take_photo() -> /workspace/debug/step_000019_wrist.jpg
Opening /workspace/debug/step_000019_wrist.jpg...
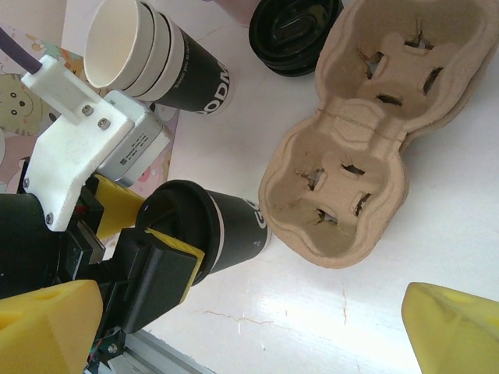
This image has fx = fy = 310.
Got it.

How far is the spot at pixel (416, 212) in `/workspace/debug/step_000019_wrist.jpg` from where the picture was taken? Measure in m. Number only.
0.248
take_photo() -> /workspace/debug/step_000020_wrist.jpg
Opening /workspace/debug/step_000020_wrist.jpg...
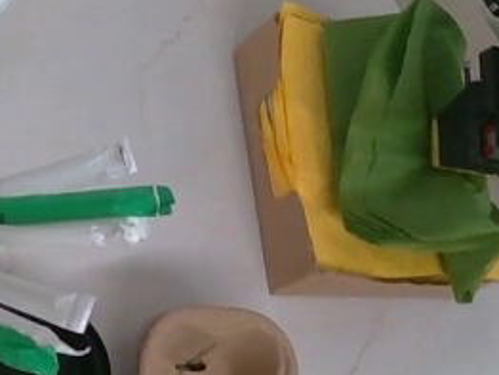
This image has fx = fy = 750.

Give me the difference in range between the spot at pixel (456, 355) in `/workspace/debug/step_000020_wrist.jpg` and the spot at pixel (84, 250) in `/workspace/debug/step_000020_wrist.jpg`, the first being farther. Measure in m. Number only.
0.158
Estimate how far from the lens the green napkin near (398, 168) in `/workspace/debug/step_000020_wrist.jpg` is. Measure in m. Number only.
0.514
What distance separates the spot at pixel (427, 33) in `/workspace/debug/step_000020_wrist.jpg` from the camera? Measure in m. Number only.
0.525
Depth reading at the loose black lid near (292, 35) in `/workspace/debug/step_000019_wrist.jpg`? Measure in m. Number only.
0.297
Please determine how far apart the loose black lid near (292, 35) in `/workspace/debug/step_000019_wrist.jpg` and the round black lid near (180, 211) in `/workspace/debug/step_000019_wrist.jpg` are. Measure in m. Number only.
0.203
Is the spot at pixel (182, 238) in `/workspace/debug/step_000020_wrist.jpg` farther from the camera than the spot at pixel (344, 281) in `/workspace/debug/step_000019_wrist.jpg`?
yes
